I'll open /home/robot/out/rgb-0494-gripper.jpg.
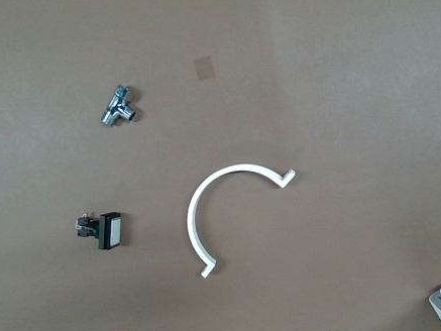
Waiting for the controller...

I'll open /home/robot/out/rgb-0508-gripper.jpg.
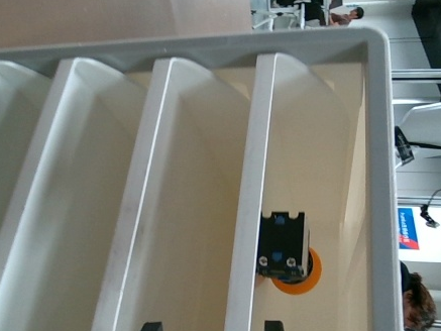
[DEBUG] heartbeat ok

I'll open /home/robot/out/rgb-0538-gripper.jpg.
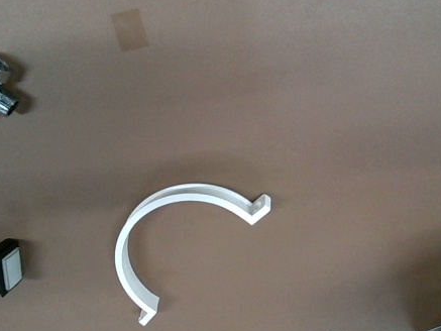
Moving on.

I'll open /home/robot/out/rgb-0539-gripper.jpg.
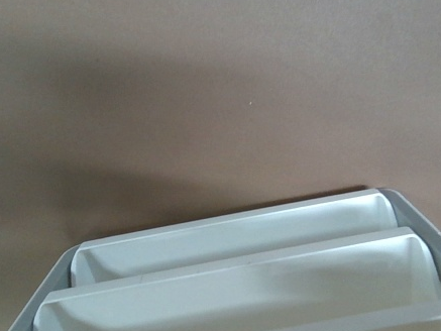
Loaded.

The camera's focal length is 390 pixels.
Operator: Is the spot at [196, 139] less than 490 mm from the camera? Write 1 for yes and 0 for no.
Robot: 1
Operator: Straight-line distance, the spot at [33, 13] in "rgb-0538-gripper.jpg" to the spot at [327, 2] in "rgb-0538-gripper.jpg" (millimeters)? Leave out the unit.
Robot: 237
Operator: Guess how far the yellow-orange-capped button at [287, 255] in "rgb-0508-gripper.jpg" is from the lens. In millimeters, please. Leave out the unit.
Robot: 233
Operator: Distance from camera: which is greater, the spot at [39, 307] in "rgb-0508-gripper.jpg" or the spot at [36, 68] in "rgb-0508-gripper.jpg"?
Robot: spot at [36, 68] in "rgb-0508-gripper.jpg"
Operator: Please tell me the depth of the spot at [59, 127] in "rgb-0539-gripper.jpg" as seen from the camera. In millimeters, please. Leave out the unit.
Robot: 304
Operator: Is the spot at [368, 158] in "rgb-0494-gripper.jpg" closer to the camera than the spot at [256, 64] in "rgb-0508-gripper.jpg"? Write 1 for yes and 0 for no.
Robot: 0
